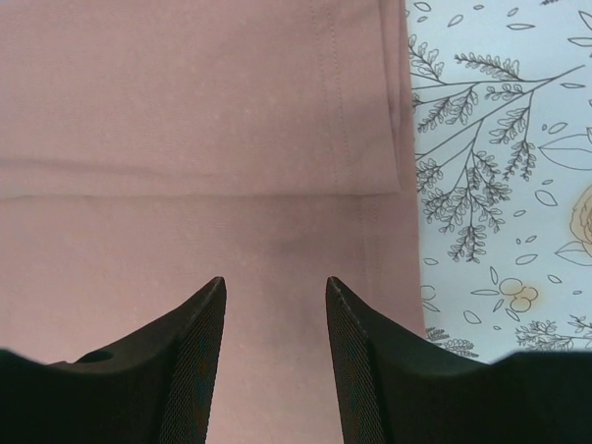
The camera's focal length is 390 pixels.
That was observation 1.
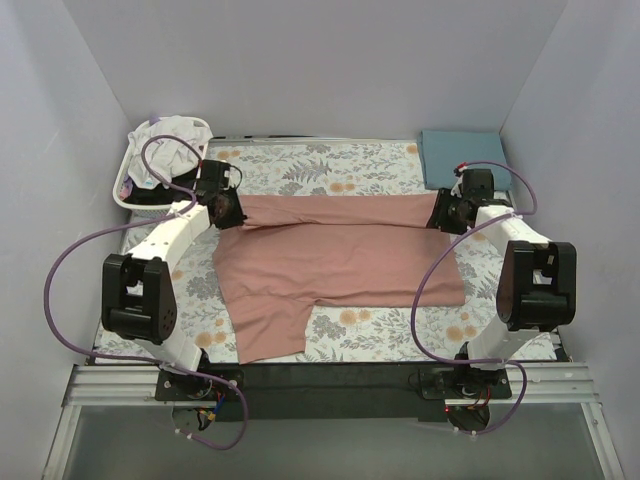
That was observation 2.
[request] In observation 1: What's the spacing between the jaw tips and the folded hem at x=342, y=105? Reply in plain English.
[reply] Something like 8.6 centimetres.
